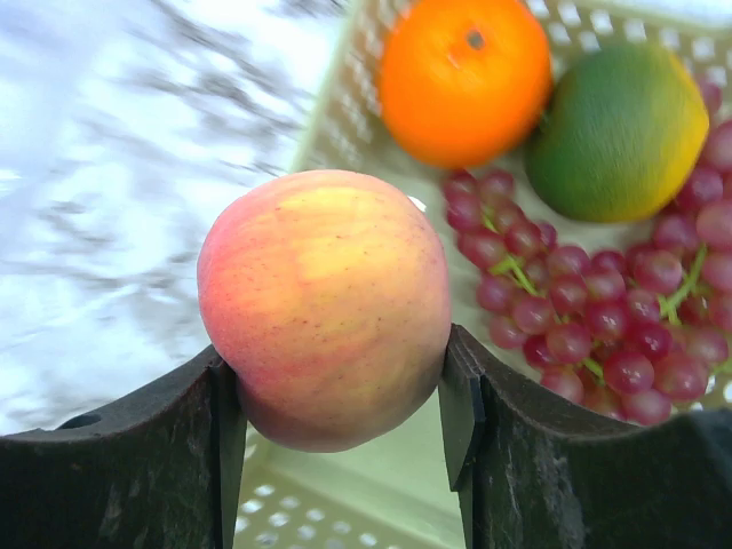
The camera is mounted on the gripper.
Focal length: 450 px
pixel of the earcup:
Not visible.
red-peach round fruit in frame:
Yes.
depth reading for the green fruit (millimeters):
166
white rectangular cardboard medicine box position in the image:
Not in frame.
